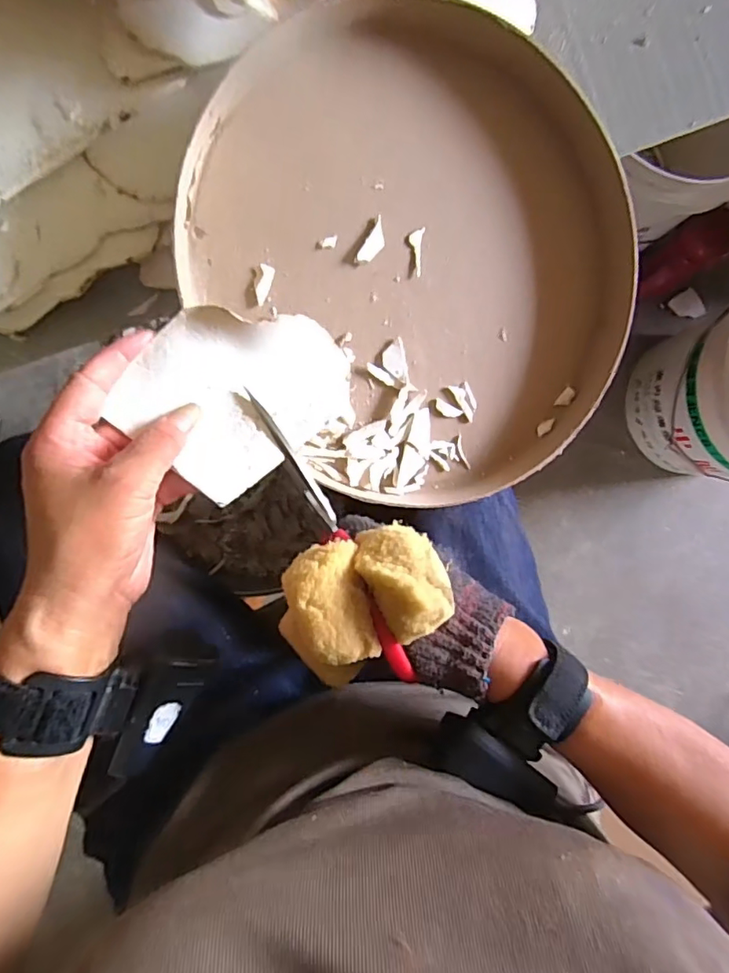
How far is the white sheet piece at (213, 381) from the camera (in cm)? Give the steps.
Opposite edges: (318, 324), (173, 470)
True span ≈ 11.7 cm
Apparent span = √((318 - 173)² + (470 - 324)²) = 206 px
Focal length ≈ 550 px
Depth = focal length · true span / apparent span = 550 · 11.7 / 206 = 31.2 cm
